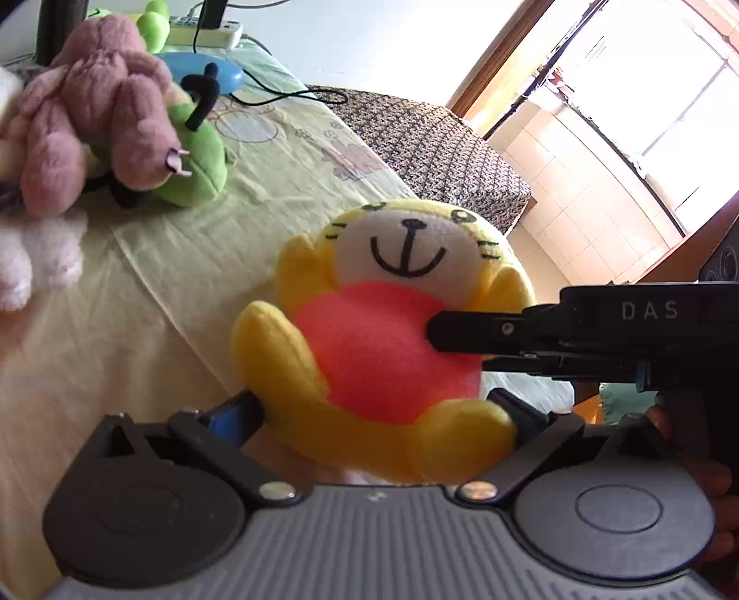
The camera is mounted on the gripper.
Of the point at [213, 120] and the point at [114, 132], the one with the larger depth is the point at [213, 120].
Of the point at [316, 473] and the point at [150, 438], the one with the larger depth is the point at [316, 473].
Of the point at [92, 395] and the point at [142, 190], the one with the larger depth is the point at [142, 190].
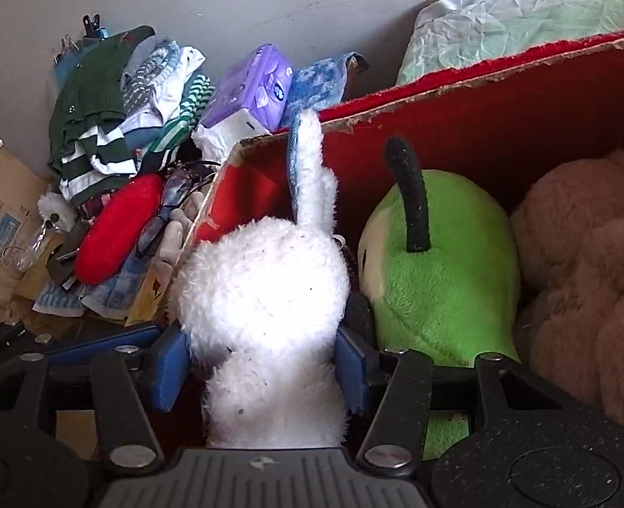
Of the point at [502, 426] and the point at [169, 8], the one with the larger depth is the point at [169, 8].
Of the point at [20, 25] and the point at [326, 438], the one with the larger depth is the point at [20, 25].
Of the point at [181, 320] and the point at [41, 392], the one with the larger depth is the point at [181, 320].
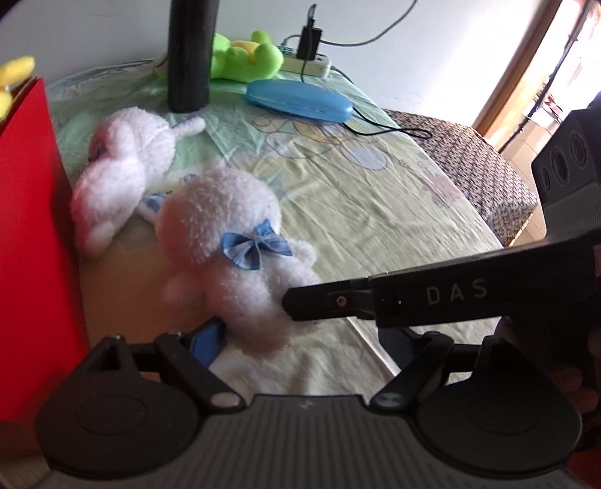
Of the point at [364, 118] and the point at [476, 93], the one with the larger depth is the point at [476, 93].
Of the point at [293, 359] and the point at [361, 15], the one with the larger depth is the point at [361, 15].
Of the point at [218, 293] and the point at [362, 201], the one with the larger depth is the point at [362, 201].
